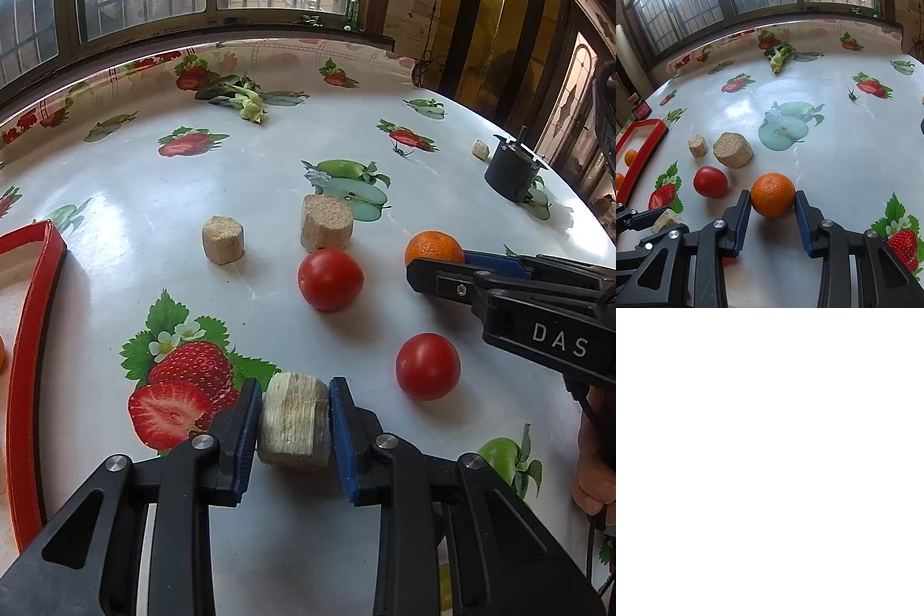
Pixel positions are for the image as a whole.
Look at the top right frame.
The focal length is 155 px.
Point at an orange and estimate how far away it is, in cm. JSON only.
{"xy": [772, 194], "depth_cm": 10.7}
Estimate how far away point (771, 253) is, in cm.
10.7
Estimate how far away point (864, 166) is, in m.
0.134
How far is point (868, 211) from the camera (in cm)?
10.8
